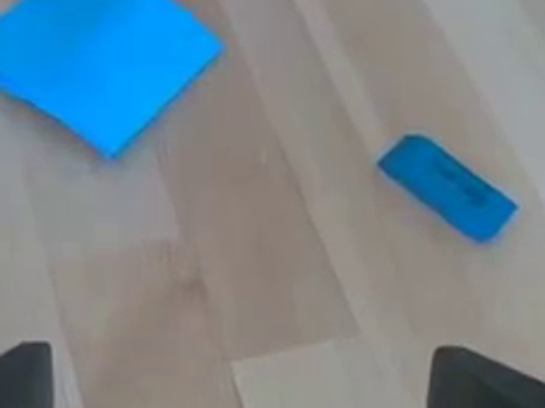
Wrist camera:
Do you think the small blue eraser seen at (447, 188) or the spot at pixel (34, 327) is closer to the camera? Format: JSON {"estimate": "spot at pixel (34, 327)"}
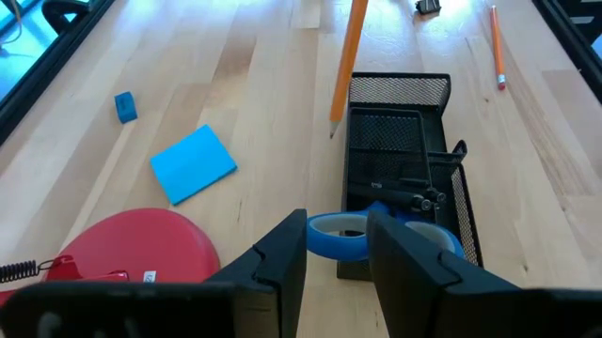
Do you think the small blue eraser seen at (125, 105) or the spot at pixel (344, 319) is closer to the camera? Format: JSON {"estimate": "spot at pixel (344, 319)"}
